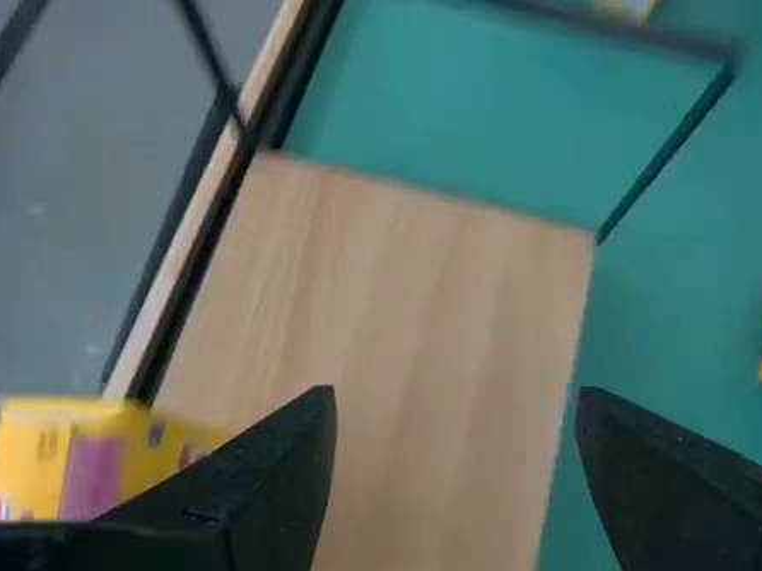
### How far apart are the fingertips and the yellow box @ (81, 460)?
(A) 7.4cm (B) 3.6cm (C) 10.7cm (D) 5.2cm
C

